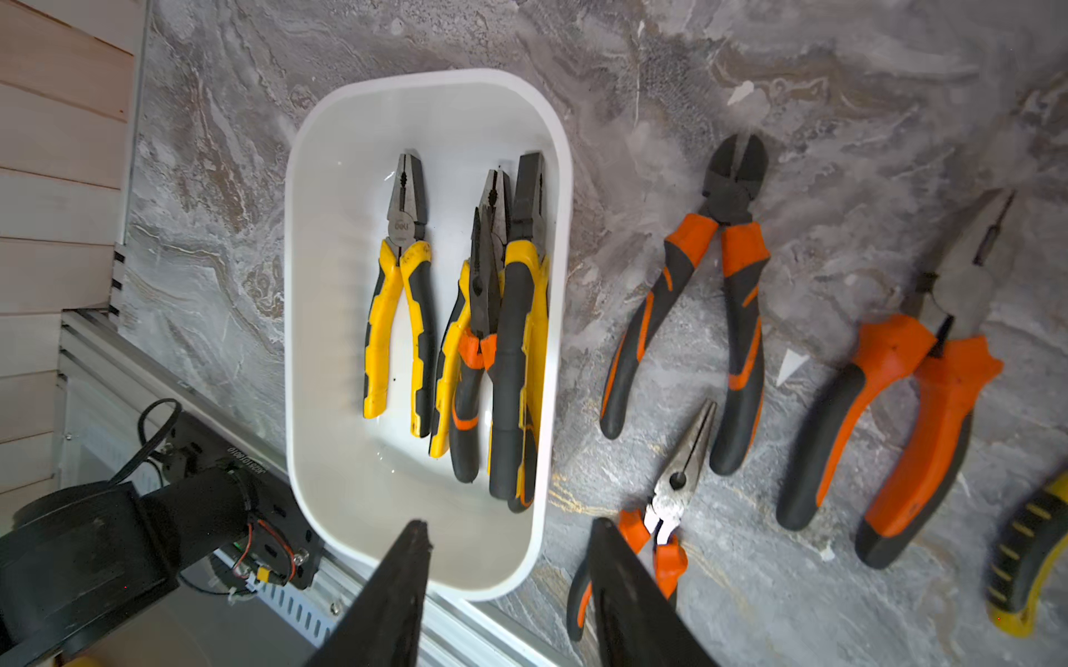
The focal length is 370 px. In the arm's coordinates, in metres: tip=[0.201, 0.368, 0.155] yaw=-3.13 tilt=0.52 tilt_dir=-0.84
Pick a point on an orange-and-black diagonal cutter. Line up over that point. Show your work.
Orange-and-black diagonal cutter: pixel (732, 186)
Going straight down, the gripper lands at: (598, 400)
Gap right in the picture ≈ 0.065 m
Gap up in the picture ≈ 0.110 m
Picture right, in the arm's axes = (cos(yaw), sin(yaw)) = (cos(-3.13), sin(-3.13)) = (-1.000, -0.012)
Picture up, in the arm's axes = (-sin(yaw), cos(yaw)) = (0.012, -1.000)
Move = gap right × picture right + gap up × picture up = 0.065 × (-1.000, -0.012) + 0.110 × (0.012, -1.000) = (-0.064, -0.111) m
Goal = tip + move = (0.201, 0.368) + (-0.064, -0.111) = (0.137, 0.257) m
Length of the move = √((-0.064)² + (-0.111)²) = 0.128 m
Lined up before moving (within 0.02 m)? 0.128 ≥ 0.02, so no
